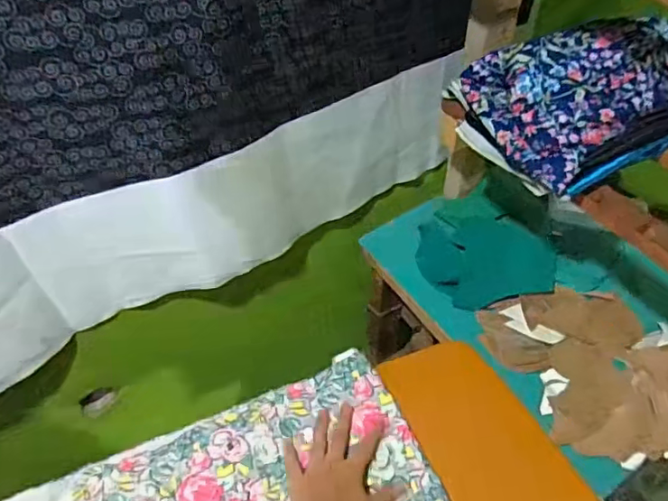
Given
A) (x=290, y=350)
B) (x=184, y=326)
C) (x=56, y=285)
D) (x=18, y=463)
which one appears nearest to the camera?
(x=56, y=285)

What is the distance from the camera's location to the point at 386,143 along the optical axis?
92.4 cm

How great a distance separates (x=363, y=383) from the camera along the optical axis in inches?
25.39

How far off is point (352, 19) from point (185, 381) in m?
0.751

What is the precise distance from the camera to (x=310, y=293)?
1.180 meters

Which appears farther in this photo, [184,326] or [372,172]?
[184,326]

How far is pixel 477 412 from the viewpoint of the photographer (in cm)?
79.3

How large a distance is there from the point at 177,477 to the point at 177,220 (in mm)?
354

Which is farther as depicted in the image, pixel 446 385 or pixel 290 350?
pixel 290 350

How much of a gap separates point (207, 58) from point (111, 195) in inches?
8.82

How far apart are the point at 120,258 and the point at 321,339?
0.529m

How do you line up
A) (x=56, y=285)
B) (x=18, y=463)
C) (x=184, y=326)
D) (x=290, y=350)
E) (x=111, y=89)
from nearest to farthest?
(x=111, y=89)
(x=56, y=285)
(x=18, y=463)
(x=184, y=326)
(x=290, y=350)

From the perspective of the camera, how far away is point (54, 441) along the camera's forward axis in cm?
92.2

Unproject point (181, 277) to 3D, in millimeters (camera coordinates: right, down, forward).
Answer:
(-241, 43, 867)

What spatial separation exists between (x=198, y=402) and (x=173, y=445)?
0.528 m

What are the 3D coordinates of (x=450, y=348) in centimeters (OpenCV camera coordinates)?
(17.4, 14.7, 82.3)

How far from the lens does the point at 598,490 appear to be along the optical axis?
671 mm

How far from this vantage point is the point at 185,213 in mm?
782

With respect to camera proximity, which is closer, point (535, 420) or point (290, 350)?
point (535, 420)

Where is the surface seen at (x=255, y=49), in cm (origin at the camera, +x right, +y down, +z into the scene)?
(-9.4, -23.7, 65.0)

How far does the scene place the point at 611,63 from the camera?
0.628 metres

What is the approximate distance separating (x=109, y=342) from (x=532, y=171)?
74.7cm

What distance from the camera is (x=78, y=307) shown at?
81.3 cm
